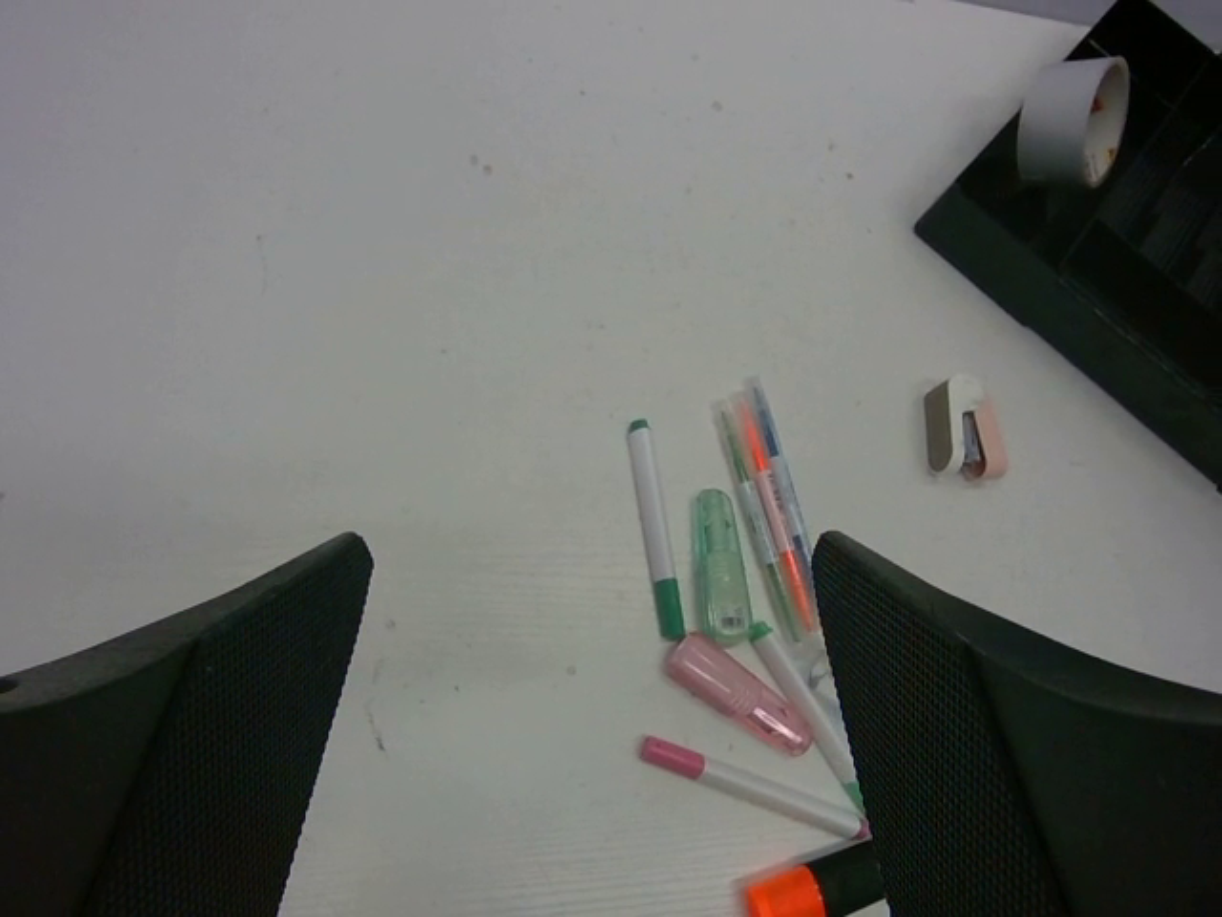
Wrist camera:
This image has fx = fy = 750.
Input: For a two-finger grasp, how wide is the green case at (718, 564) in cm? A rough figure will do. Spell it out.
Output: three centimetres
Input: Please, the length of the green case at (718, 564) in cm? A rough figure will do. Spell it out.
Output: nine centimetres
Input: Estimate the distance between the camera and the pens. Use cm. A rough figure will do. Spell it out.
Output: forty-one centimetres
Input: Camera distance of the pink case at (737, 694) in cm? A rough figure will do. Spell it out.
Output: thirty-eight centimetres
